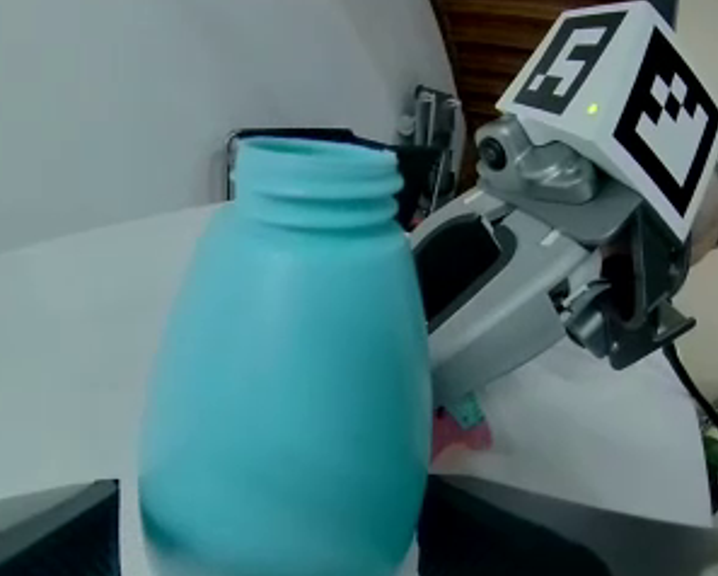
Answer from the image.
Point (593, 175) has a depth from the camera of 5.7 inches.
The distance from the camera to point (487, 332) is 5.5 inches.
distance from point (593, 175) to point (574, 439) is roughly 6.2 inches
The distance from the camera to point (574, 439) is 8.3 inches.
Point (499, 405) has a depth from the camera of 8.9 inches.
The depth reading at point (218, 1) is 37.6 inches.
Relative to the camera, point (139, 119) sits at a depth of 35.4 inches.
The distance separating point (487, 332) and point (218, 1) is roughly 52.6 inches.
